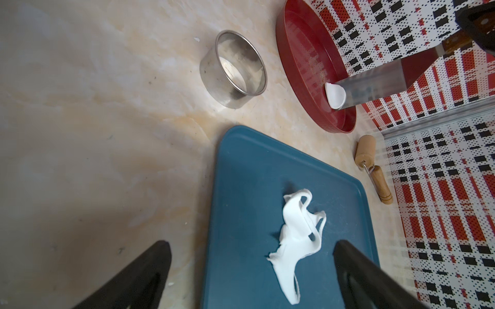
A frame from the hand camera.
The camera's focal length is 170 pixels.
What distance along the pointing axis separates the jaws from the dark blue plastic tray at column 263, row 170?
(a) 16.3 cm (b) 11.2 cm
(b) 11.2 cm

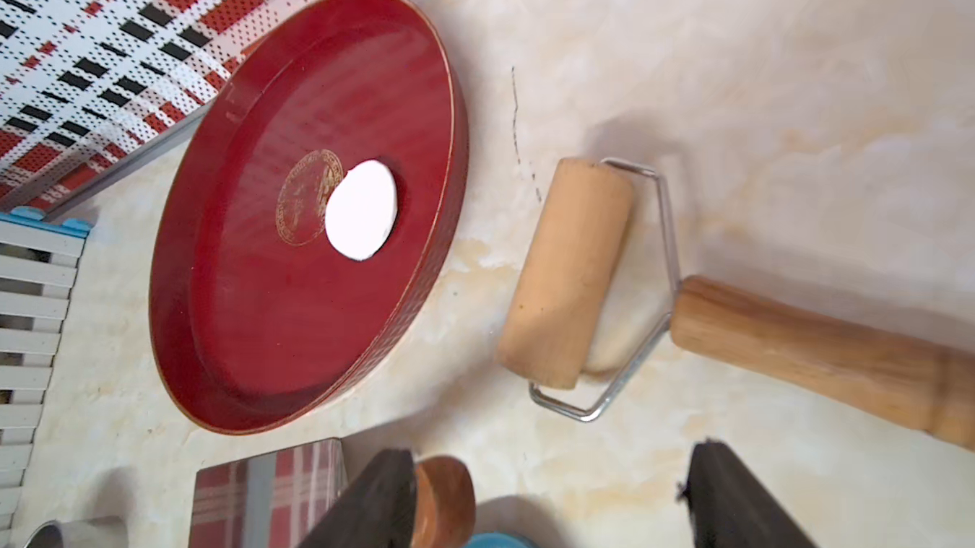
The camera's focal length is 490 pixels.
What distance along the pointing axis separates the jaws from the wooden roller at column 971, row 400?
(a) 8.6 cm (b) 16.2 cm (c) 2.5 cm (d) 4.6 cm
(d) 4.6 cm

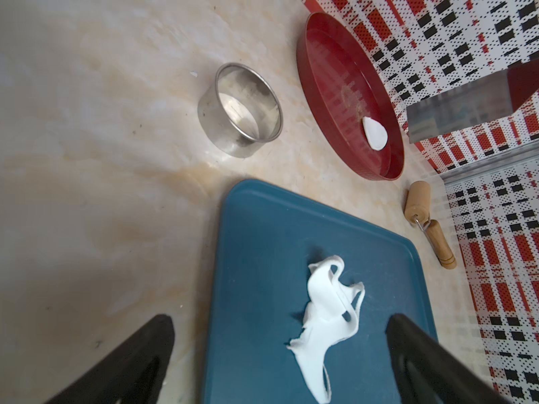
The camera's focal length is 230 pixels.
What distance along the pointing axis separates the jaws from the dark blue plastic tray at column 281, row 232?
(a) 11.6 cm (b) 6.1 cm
(a) 11.6 cm

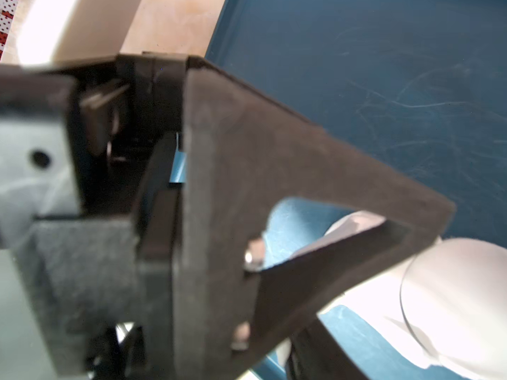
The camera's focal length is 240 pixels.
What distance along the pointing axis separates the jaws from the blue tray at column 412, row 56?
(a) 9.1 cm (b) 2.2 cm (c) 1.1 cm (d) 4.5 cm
(a) 9.1 cm

